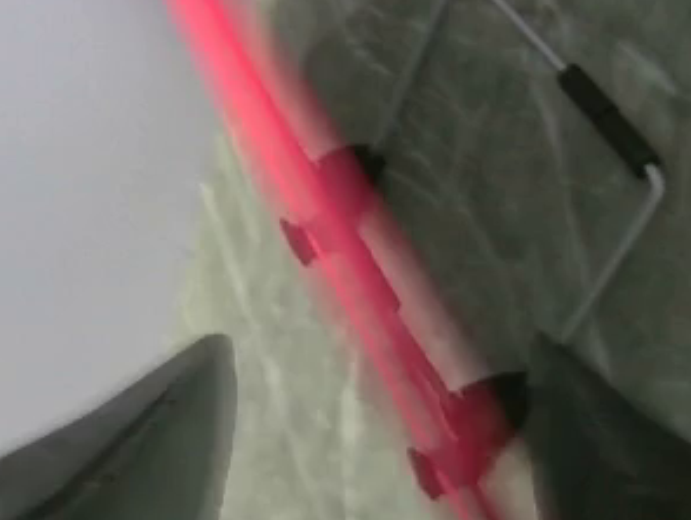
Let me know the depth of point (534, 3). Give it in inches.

About 14.2 inches from the camera.

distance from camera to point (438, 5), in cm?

Somewhere near 41.3 centimetres.

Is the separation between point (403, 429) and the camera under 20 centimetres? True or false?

false

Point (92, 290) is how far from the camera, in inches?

Looks like 27.2 inches.

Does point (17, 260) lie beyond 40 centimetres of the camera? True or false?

true

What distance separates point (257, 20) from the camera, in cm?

I'd estimate 57.4 centimetres.

